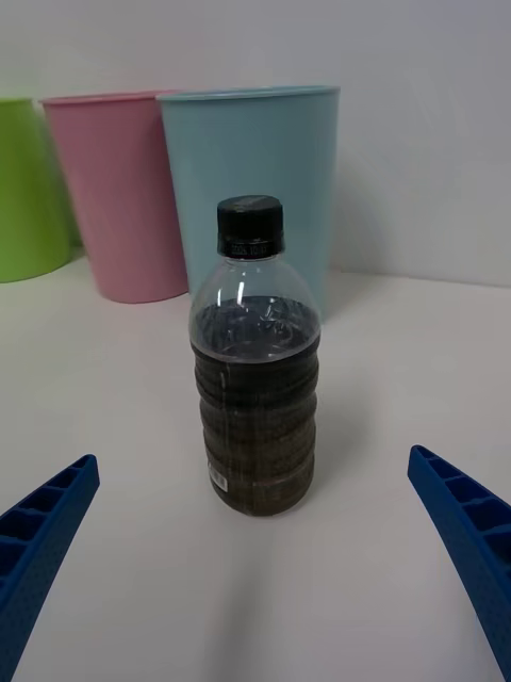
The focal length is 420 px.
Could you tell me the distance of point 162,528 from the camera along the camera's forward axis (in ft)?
0.840

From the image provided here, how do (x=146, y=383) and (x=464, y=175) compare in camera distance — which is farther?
(x=464, y=175)

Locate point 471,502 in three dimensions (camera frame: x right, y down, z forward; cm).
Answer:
(5.8, 4.2, 10.9)

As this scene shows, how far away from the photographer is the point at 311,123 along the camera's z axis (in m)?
0.330

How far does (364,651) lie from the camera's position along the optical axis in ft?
0.644

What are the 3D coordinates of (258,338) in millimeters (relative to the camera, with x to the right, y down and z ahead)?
(3, -3, 195)

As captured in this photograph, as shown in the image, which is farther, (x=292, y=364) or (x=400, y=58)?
(x=400, y=58)

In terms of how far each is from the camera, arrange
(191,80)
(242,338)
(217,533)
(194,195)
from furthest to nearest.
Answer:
1. (191,80)
2. (194,195)
3. (217,533)
4. (242,338)

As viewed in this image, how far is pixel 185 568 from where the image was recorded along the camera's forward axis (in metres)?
0.234

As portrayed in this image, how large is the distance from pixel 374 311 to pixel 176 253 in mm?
241

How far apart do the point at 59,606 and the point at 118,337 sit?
0.277 meters

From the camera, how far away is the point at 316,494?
0.272 m

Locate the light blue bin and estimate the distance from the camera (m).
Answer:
(257, 180), 0.341 m

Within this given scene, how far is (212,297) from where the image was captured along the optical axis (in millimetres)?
203

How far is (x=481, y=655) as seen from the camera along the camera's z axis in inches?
7.60

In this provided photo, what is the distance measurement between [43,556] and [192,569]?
156mm

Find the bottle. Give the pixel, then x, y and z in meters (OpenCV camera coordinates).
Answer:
(257, 362), at (0.003, 0.009, 0.196)

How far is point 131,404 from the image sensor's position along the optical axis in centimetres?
35.6

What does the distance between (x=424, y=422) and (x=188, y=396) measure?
19.2 centimetres
